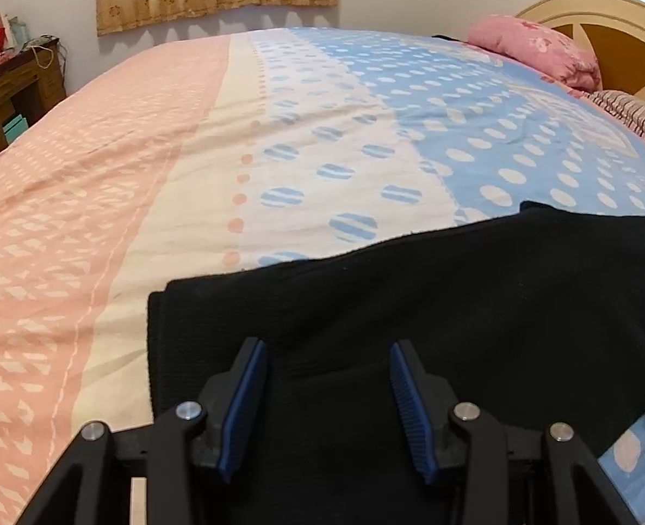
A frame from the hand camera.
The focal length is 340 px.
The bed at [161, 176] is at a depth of 24 cm.
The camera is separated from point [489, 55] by 95 cm.
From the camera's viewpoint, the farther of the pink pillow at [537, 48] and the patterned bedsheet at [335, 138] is the pink pillow.
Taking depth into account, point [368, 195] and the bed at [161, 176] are 16 cm apart.
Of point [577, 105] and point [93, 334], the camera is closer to point [93, 334].
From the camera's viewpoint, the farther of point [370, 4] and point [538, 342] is point [370, 4].
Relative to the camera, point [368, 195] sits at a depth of 23 cm.
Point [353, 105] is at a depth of 37 cm.
